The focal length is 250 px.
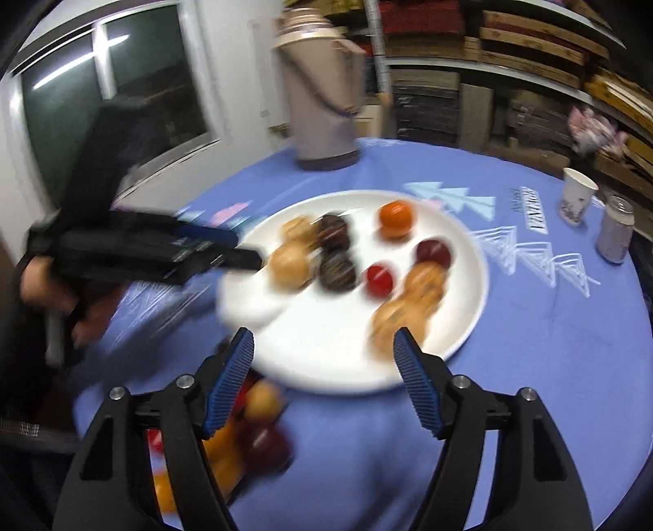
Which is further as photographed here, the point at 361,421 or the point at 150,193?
the point at 150,193

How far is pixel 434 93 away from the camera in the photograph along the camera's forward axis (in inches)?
38.44

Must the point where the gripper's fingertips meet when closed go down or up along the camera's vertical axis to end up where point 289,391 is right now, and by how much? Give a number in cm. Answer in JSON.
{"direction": "down", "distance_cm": 5.9}

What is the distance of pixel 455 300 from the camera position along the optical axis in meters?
0.197

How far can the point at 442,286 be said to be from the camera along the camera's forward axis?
0.190m

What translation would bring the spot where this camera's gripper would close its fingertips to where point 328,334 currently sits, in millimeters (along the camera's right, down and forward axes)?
(4, 19, 77)

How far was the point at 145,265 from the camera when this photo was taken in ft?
0.353

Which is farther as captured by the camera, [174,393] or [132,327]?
[132,327]

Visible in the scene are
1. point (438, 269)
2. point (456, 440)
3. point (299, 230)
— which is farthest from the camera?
point (299, 230)

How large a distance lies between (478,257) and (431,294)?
0.221 feet

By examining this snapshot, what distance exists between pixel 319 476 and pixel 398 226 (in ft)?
0.788

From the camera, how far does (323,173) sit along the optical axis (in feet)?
1.644

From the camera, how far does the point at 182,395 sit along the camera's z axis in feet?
0.215

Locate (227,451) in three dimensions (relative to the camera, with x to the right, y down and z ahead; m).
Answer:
(-0.054, 0.104, 0.108)

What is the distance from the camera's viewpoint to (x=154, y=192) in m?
1.056

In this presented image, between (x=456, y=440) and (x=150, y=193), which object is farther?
(x=150, y=193)

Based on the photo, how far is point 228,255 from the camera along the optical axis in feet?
0.520

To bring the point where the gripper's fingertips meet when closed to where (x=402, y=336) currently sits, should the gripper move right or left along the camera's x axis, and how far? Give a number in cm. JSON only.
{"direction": "right", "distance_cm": 3.5}

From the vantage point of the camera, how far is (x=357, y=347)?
0.192m

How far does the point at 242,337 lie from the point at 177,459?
0.217ft

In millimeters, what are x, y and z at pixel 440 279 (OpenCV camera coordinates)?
(96, 8, 190)

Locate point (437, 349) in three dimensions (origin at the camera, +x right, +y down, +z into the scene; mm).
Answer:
(81, 56, 157)

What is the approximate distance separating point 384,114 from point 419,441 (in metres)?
1.442

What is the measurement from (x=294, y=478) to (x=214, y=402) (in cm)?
11.4

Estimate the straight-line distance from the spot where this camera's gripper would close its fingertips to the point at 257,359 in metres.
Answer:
0.066

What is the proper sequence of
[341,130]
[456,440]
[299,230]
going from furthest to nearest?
[341,130], [299,230], [456,440]

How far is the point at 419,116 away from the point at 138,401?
1.508 metres
